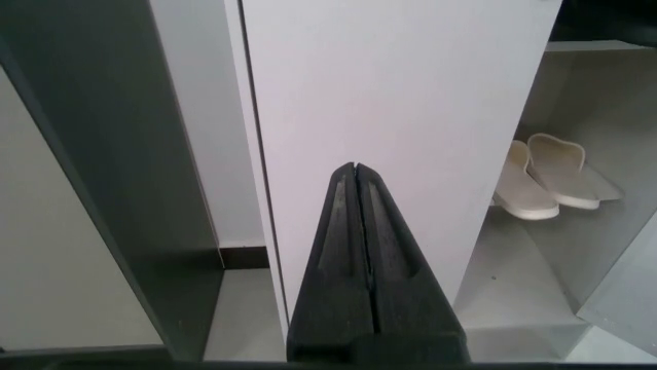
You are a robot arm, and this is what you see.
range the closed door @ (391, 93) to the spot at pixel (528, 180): 290 mm.
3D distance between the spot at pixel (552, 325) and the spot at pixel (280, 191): 500 mm.
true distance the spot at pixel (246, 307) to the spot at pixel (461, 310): 427 mm.
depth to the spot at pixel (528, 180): 471 mm.
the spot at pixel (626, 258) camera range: 448 mm.
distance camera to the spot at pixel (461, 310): 562 mm.
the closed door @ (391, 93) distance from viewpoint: 296 mm.
